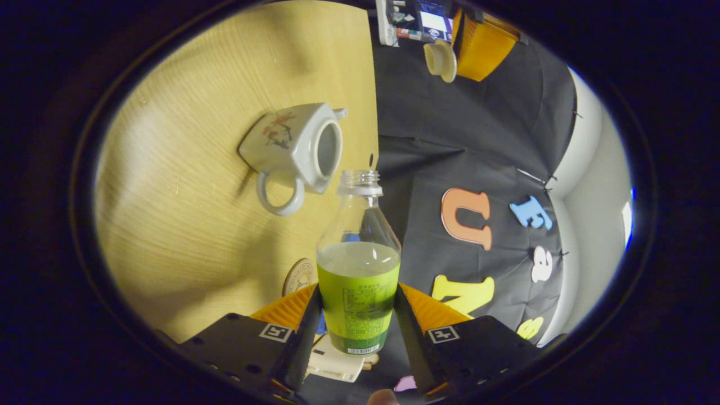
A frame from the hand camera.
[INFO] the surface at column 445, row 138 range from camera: 0.94 m
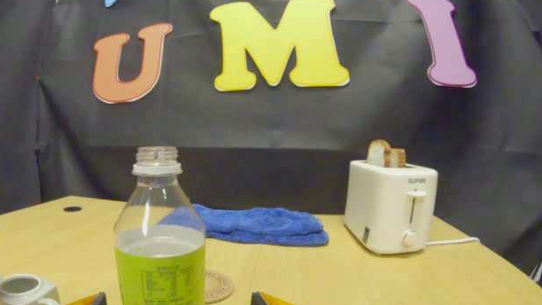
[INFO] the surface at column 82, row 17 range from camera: 0.95 m
